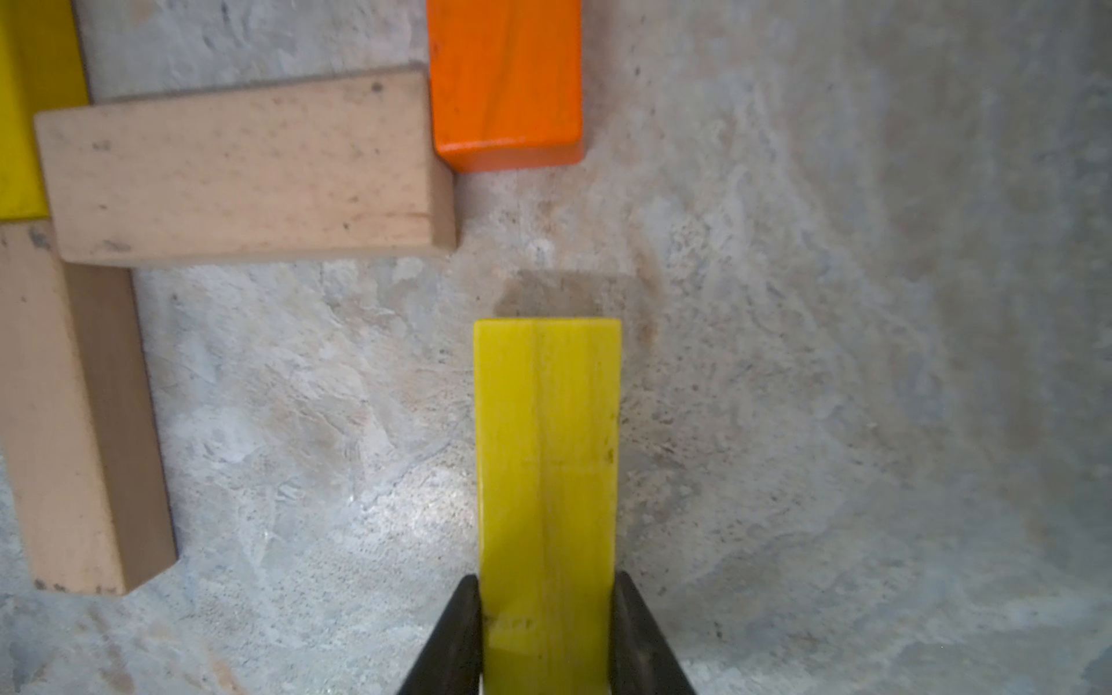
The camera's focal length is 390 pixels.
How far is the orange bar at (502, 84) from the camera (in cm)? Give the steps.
Actual size ≈ 2.9 cm
Endpoints: (431, 86), (580, 82)
Size in pixels = √((580 − 431)² + (86 − 82)²) = 149 px
Distance = focal length × actual size / size in pixels = 390 × 2.9 / 149 = 7.6 cm
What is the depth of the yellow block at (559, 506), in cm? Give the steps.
Actual size ≈ 2.9 cm
Endpoints: (478, 506), (615, 506)
Size in pixels = 615 − 478 = 137 px
Distance = focal length × actual size / size in pixels = 390 × 2.9 / 137 = 8.3 cm
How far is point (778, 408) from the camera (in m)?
0.092
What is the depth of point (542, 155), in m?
0.081
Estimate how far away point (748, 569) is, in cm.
9.8
